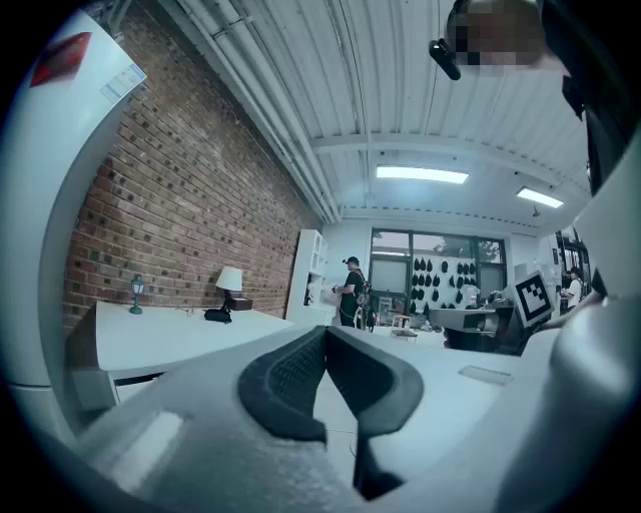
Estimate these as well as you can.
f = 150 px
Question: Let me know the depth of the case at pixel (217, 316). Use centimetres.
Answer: 80.4cm

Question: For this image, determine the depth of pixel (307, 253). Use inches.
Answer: 89.6in

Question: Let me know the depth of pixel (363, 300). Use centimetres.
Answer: 231.4cm

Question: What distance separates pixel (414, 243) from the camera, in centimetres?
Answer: 321.6cm

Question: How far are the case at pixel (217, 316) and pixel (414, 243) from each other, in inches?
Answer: 146.7in

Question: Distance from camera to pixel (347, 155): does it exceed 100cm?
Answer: yes

